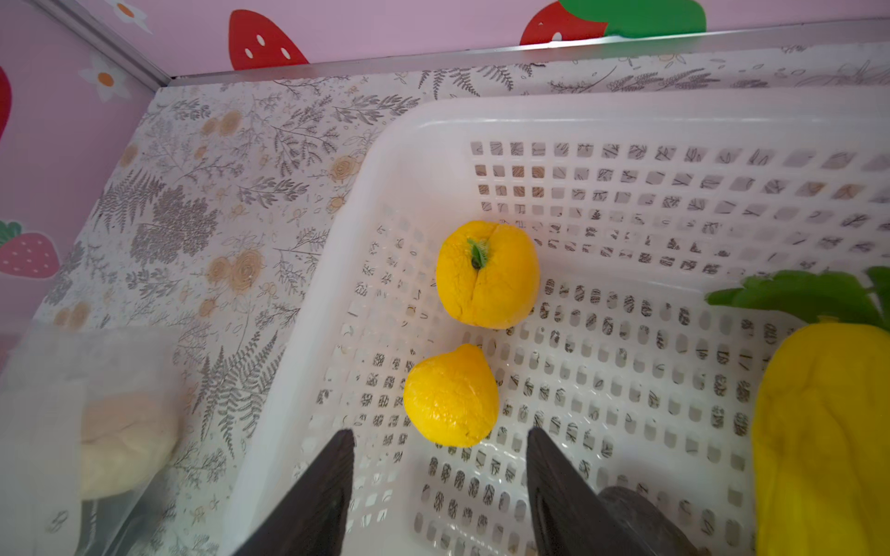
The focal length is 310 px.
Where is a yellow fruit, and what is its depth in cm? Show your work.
Position in the image: (450, 394)
Edges: (410, 420), (496, 381)
Size in pixels = √((496 − 410)² + (420 − 381)²) = 94 px
Real size ≈ 5.2 cm
Distance = focal length × real size ÷ size in pixels = 310 × 5.2 ÷ 94 = 17.1 cm
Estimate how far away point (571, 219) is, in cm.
18.5
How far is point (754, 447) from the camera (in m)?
0.143
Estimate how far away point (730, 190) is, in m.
0.136
